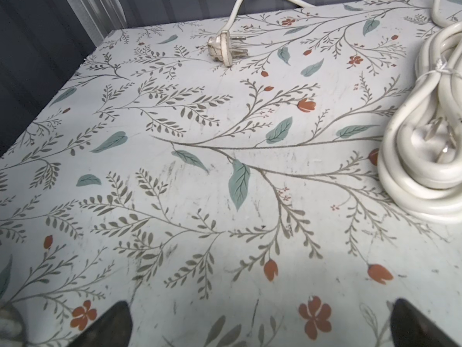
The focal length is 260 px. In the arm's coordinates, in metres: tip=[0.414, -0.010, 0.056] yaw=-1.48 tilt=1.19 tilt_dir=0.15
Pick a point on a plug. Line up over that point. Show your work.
Plug: at (223, 47)
Where the gripper would land: (272, 341)
Error right in the picture ≈ -0.033 m
Error up in the picture ≈ 0.223 m
Picture right, in the arm's axes = (cos(yaw), sin(yaw)) = (cos(-1.48), sin(-1.48)) = (0.091, -0.996)
Picture up, in the arm's axes = (-sin(yaw), cos(yaw)) = (0.996, 0.091)
Move = error right * picture right + error up * picture up = -0.033 * (0.091, -0.996) + 0.223 * (0.996, 0.091) = (0.219, 0.053) m
New position = tip + move = (0.414, -0.010) + (0.219, 0.053) = (0.633, 0.043) m
Distance to move = sqrt(0.219^2 + 0.053^2) = 0.225 m
Lined up before moving (within 0.02 m)? 0.225 >= 0.02, so no
